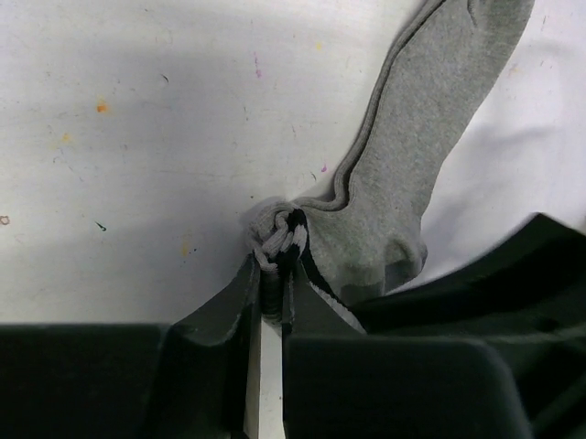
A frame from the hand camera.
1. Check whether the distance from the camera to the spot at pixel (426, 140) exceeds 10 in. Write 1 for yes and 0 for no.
0
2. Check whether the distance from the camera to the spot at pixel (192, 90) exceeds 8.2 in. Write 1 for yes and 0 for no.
0
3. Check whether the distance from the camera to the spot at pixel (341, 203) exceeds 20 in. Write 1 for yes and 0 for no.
0
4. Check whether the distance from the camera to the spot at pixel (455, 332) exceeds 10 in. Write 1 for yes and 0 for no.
0
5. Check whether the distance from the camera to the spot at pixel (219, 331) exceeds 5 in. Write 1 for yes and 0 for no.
0
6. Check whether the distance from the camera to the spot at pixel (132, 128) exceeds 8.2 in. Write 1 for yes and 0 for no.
0
